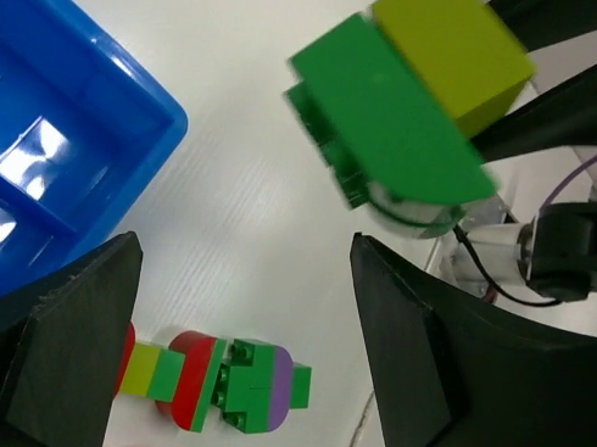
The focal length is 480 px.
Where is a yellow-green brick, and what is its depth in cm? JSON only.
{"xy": [457, 44], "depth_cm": 9.4}
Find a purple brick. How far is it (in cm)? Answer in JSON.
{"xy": [283, 363], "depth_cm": 36.8}
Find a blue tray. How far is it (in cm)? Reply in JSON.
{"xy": [21, 129], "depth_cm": 30.6}
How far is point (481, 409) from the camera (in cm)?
6.3
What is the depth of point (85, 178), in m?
0.325
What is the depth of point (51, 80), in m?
0.315
